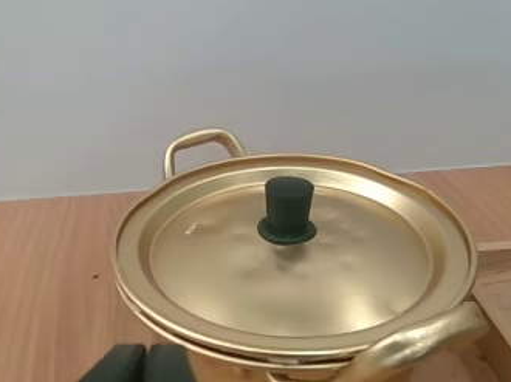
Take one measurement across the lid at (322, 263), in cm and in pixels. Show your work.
Physical span ≈ 16.4 cm
Edge pixels: (124, 219), (465, 296)
Span in pixels = sqrt((465 - 124)^2 + (296 - 219)^2) = 350 px
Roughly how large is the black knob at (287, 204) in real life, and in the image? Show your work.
Physical span ≈ 3.1 cm
Edge pixels: (287, 177), (287, 245)
Span in pixels = 245 - 177 = 68 px
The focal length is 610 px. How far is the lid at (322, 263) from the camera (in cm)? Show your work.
Distance from the camera = focal length * physical span / span in pixels = 610 * 16.4 / 350 = 28.6 cm
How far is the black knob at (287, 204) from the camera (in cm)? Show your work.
Distance from the camera = focal length * physical span / span in pixels = 610 * 3.1 / 68 = 27.8 cm
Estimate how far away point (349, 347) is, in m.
0.217
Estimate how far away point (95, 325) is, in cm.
35.2
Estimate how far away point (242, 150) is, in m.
0.372
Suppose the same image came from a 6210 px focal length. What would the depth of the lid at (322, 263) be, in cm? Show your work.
Distance from the camera = focal length * physical span / span in pixels = 6210 * 16.4 / 350 = 291.0 cm
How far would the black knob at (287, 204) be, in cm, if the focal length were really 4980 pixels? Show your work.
Distance from the camera = focal length * physical span / span in pixels = 4980 * 3.1 / 68 = 227.0 cm
